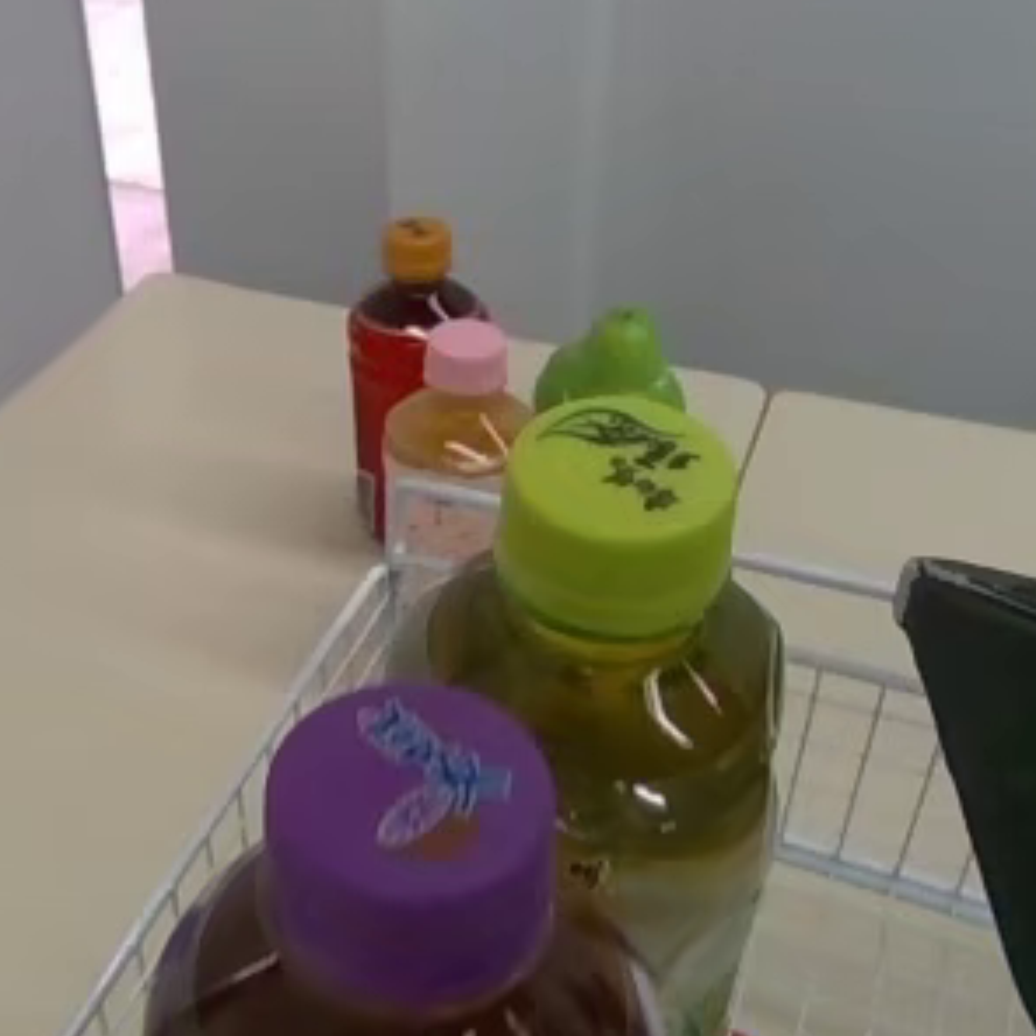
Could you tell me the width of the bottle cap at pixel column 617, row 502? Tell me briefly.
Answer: About 3.0 cm, judging by the image.
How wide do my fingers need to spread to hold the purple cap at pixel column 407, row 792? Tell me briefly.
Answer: Best guess: 2.9 cm.
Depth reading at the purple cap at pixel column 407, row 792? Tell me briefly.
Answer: Somewhere near 14.3 cm.
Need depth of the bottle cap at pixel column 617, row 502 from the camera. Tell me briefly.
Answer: It's 17.9 cm away.
